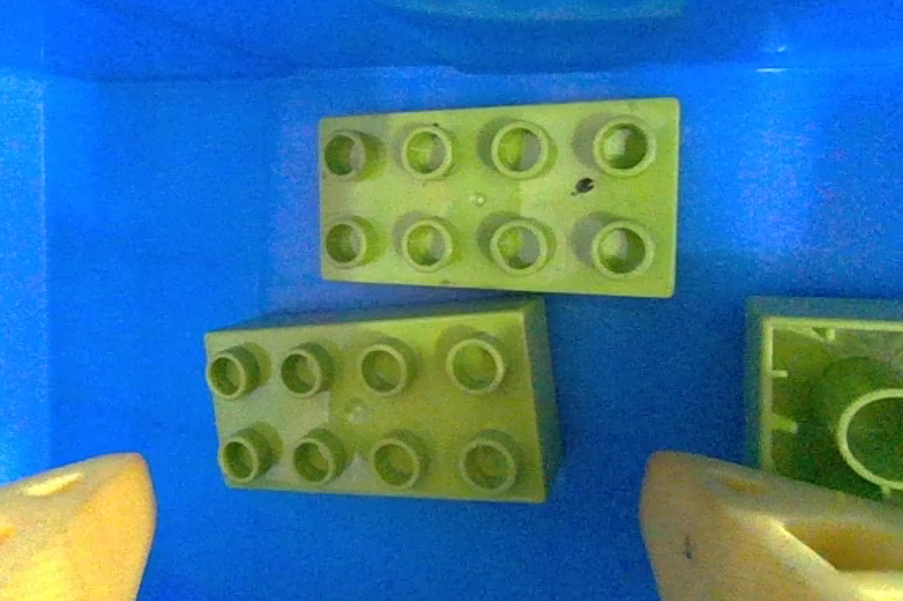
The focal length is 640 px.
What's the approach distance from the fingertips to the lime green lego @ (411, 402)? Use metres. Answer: I'd say 0.020 metres.
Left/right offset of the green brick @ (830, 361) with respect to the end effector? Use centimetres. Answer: From here, 5.8 centimetres right.
